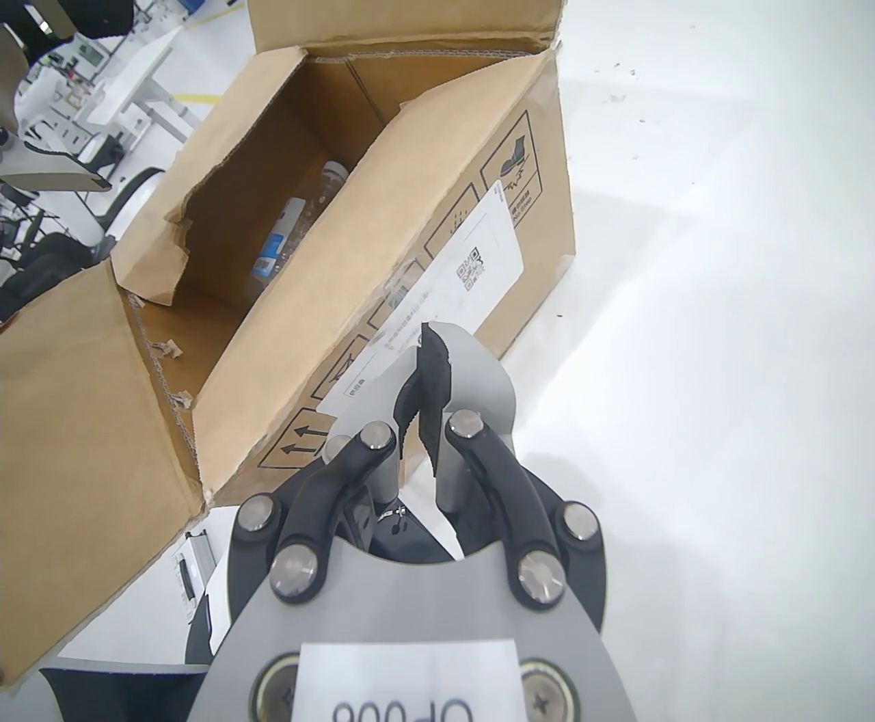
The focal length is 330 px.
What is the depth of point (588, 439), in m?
0.214
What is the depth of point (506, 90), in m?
0.130
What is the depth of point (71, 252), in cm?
157.0
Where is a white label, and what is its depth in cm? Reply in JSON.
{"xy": [454, 680], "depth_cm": 4.5}
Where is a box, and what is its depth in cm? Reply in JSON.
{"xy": [439, 101], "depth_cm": 16.6}
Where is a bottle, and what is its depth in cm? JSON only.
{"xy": [299, 214], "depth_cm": 32.6}
